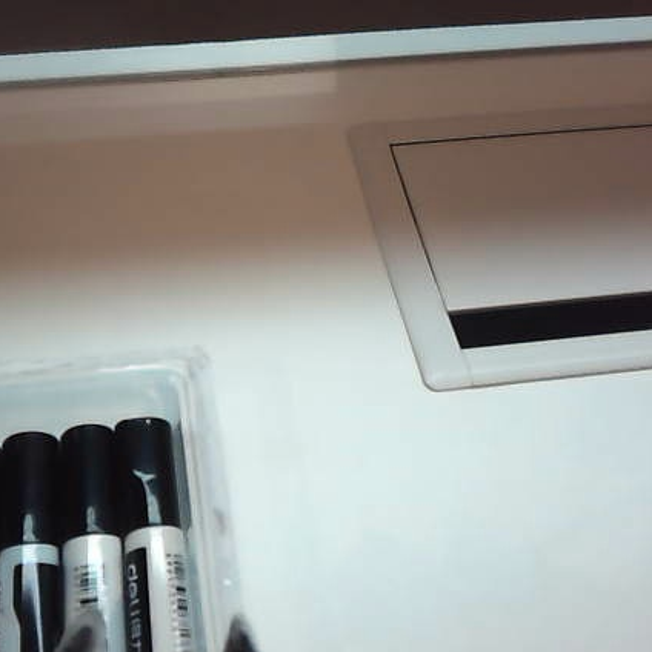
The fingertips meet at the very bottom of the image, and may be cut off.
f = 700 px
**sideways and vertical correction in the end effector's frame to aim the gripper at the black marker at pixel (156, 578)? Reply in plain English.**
It's 0.009 m left and 0.047 m down.

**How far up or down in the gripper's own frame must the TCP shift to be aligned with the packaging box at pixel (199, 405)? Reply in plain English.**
You'd move 0.028 m down.

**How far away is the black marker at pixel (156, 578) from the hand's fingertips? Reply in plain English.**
It measures 0.076 m.

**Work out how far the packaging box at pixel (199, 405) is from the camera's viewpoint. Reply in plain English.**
It's 0.203 m away.

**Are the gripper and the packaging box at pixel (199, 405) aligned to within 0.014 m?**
No

